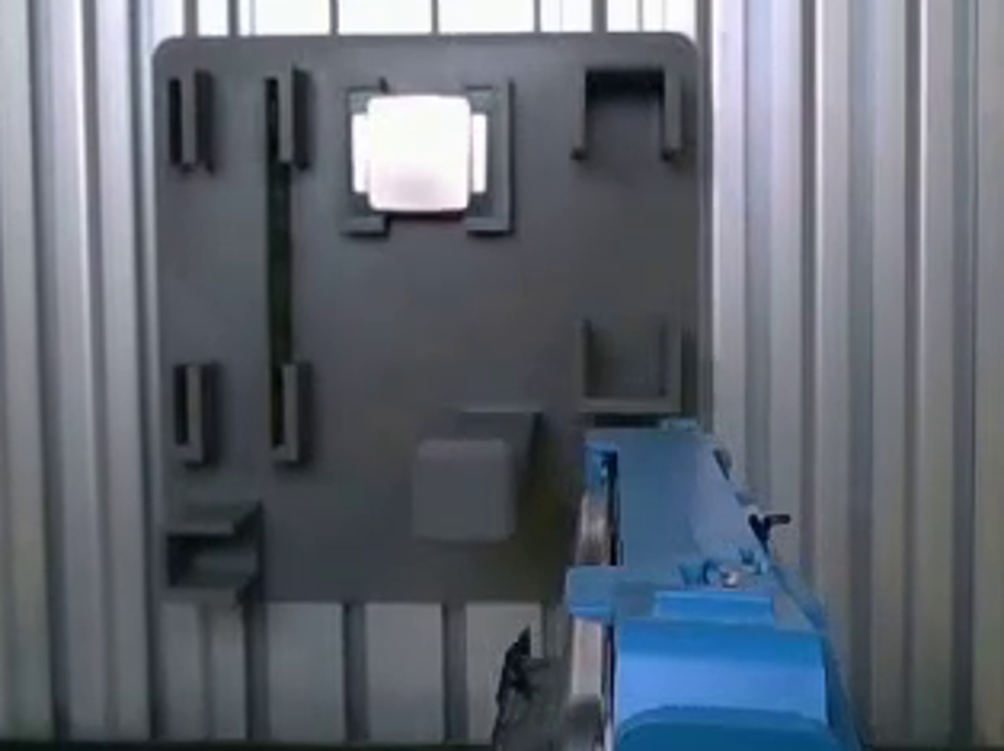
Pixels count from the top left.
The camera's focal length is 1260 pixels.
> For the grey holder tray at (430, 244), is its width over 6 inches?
yes
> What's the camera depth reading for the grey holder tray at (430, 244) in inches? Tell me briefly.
About 18.7 inches from the camera.
